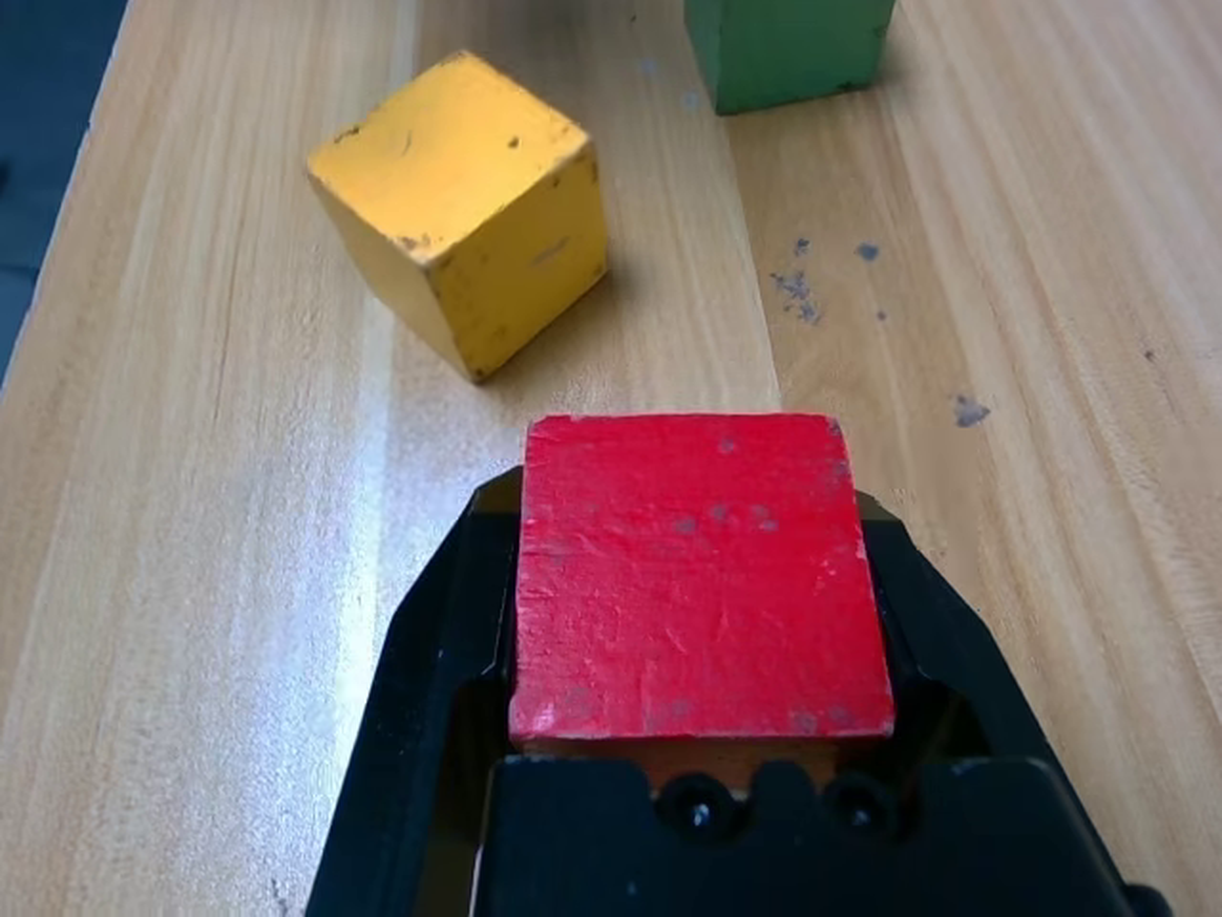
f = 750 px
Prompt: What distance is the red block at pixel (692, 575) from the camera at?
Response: 8.7 cm

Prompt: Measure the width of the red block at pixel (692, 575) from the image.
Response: 4.1 cm

